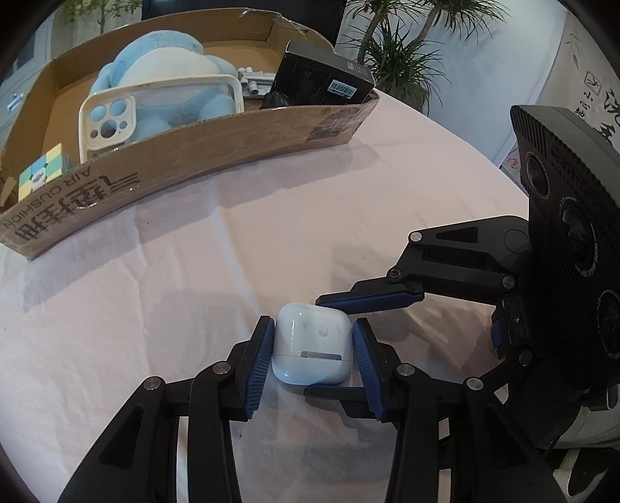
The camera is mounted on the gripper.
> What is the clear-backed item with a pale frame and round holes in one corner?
It is a phone case.
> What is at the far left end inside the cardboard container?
It is a small puzzle cube with colored squares.
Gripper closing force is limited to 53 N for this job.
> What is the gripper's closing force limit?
53 N.
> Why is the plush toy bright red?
It isn't red; it's light blue and white.
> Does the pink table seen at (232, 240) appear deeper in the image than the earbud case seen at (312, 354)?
yes
